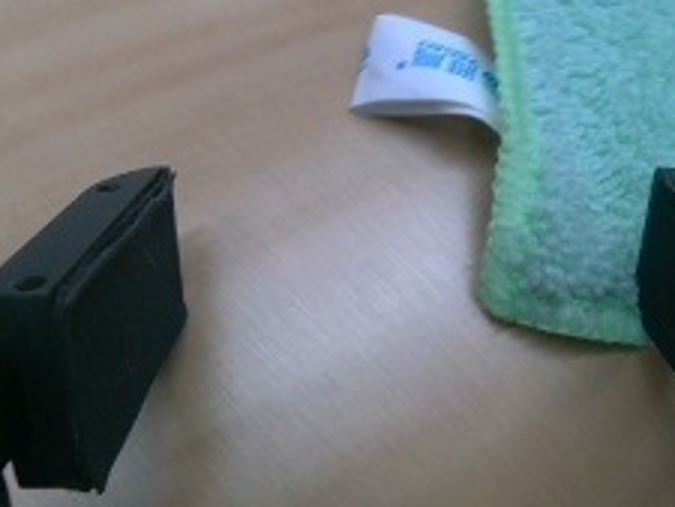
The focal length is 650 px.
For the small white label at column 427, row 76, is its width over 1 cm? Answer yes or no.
Yes
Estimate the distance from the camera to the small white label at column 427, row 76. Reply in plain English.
11.7 cm from the camera.
